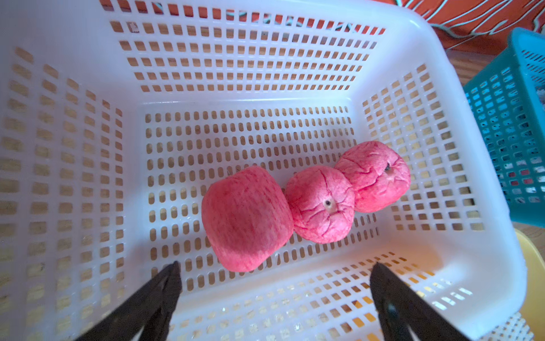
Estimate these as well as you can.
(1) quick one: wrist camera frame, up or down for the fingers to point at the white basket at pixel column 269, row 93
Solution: up
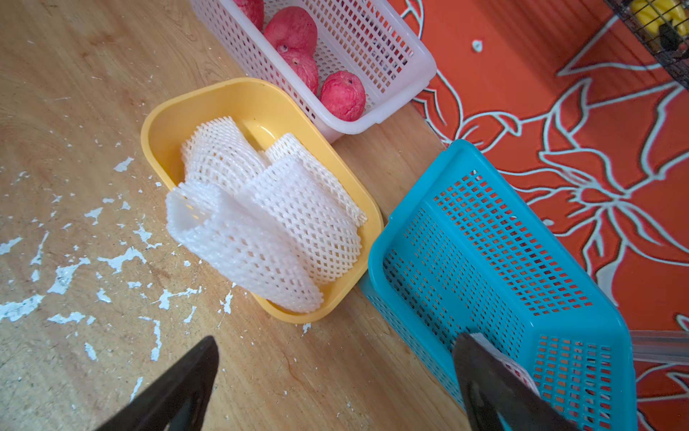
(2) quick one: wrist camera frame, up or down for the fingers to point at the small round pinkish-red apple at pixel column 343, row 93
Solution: up
